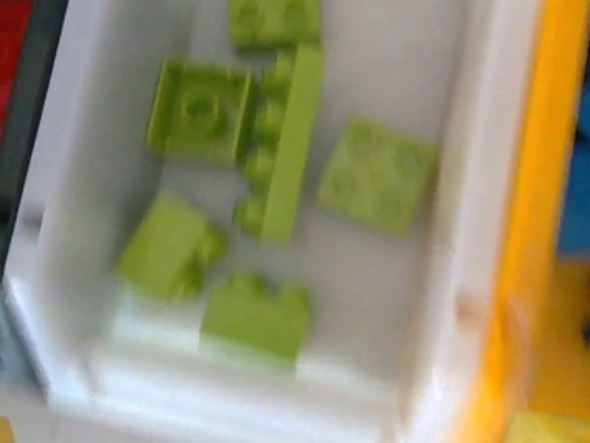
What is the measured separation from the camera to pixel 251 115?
8.79 inches

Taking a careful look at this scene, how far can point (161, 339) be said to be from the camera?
22.6cm

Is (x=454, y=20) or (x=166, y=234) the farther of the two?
(x=454, y=20)

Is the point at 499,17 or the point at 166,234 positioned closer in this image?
the point at 499,17

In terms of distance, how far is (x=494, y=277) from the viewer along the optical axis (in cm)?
15.4

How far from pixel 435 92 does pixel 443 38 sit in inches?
0.79

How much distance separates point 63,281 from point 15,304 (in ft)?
0.05

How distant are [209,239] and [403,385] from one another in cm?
7.6

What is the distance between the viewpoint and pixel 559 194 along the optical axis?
15.4 cm

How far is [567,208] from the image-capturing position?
0.20 meters

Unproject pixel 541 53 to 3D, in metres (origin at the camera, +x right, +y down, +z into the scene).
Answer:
(0.058, -0.040, 0.158)

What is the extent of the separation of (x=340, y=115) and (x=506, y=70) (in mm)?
88

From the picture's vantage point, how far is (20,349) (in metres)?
0.19

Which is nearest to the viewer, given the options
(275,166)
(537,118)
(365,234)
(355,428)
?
(537,118)

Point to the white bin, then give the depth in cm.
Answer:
(479,218), 15.6 cm

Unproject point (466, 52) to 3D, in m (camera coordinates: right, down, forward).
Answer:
(0.054, -0.054, 0.210)

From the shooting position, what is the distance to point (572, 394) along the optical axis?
22.2cm

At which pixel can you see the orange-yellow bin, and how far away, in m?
(554, 135), 0.156 m

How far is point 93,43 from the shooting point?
0.566 ft
